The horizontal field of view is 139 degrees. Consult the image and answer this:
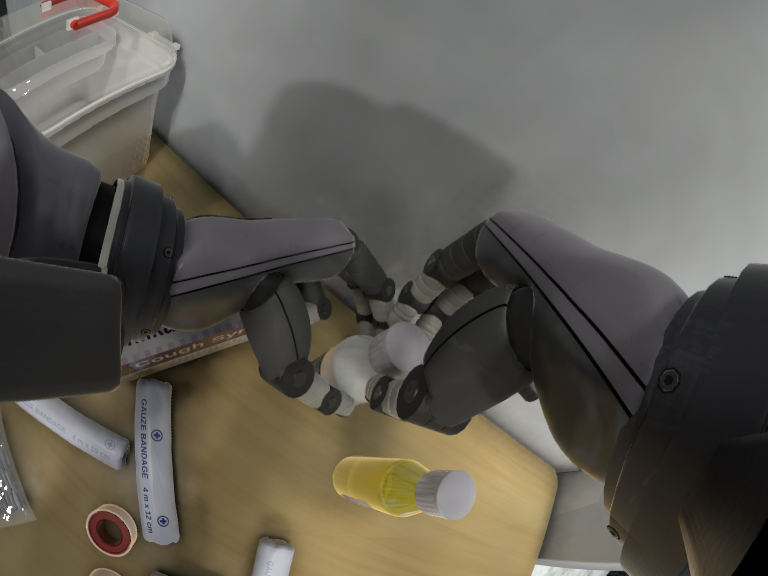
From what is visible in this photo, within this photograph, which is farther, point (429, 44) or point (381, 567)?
point (381, 567)

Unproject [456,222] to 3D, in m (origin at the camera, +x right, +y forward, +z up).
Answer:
(0.046, 0.197, 0.042)

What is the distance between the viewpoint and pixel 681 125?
91 millimetres

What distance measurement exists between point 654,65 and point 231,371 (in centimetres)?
33.1

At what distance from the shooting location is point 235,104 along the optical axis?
0.664 ft

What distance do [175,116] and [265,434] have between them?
309mm

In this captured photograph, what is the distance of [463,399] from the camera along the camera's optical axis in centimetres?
8.3

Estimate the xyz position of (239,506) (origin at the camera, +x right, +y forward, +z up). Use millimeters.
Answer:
(-108, 180, -163)

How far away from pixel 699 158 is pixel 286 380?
237 mm

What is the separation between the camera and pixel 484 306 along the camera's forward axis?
78 mm

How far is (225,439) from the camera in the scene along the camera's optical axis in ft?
0.652

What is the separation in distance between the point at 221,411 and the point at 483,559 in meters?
0.318

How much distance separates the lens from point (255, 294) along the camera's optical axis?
0.389ft

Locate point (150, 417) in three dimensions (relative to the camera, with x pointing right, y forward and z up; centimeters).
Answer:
(-15.4, 15.7, -8.6)

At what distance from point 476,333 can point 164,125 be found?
14.33 inches

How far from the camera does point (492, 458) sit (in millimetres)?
317

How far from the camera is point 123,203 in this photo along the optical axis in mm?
74

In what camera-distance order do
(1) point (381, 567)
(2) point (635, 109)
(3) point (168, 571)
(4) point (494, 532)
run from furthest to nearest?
(4) point (494, 532) → (1) point (381, 567) → (3) point (168, 571) → (2) point (635, 109)

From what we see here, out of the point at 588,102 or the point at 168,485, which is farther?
the point at 168,485

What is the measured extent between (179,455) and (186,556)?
0.082 metres

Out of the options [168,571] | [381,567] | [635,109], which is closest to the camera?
[635,109]

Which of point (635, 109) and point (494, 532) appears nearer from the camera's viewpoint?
point (635, 109)

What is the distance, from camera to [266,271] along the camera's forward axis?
11.9cm
